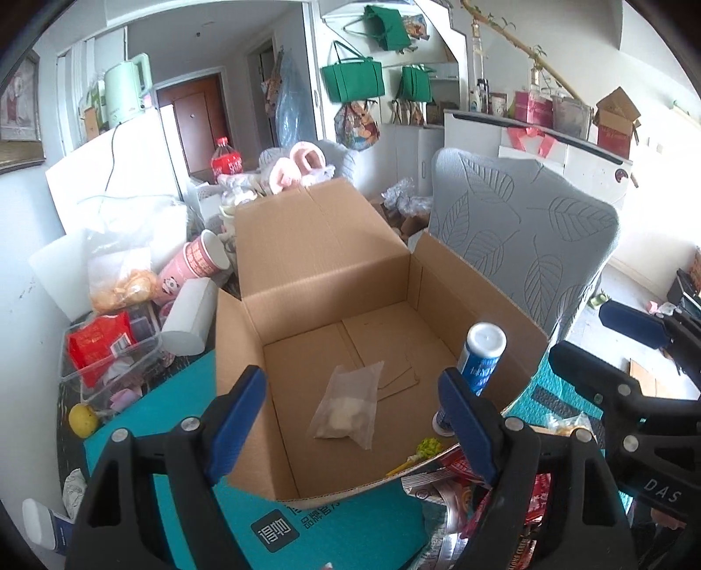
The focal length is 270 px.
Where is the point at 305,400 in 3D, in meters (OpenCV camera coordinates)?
(-0.052, 0.122, 0.296)

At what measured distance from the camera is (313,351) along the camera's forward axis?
35.2 cm

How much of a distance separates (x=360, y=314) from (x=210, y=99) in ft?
12.90

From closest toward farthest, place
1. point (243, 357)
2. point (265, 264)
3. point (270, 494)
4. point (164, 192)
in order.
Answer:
point (270, 494) → point (243, 357) → point (265, 264) → point (164, 192)

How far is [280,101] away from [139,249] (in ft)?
6.44

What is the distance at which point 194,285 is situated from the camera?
0.42m

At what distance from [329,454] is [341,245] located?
0.869 feet

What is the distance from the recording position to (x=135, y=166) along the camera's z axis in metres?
0.59

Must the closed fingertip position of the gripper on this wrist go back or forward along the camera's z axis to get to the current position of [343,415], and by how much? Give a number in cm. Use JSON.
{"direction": "forward", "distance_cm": 11.9}

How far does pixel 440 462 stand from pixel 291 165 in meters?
0.55

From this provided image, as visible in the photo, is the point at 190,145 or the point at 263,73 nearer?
the point at 263,73

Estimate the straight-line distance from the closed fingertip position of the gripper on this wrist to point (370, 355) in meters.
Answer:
0.21

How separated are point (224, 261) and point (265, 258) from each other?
5.90 inches

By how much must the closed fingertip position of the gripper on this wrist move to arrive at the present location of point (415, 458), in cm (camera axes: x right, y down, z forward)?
(6.0, 11.3, 7.9)

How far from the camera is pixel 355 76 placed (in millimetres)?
1401

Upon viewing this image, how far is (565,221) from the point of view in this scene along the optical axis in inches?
14.88

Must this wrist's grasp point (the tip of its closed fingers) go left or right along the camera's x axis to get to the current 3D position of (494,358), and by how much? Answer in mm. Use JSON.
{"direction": "right", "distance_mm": 96}

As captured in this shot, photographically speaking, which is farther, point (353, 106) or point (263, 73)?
point (263, 73)

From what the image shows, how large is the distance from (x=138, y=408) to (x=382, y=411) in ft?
1.14

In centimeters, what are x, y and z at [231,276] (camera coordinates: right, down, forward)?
(-23.8, -4.0, 50.7)

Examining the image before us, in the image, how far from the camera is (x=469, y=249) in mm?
546

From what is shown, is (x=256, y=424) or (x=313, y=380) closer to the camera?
(x=256, y=424)

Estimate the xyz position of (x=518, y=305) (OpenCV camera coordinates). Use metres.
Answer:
(0.349, 0.018, 0.476)

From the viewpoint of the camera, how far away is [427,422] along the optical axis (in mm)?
262

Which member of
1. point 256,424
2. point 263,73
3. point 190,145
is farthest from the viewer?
point 190,145

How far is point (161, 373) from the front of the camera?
1.131 ft

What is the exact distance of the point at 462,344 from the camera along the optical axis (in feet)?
0.98
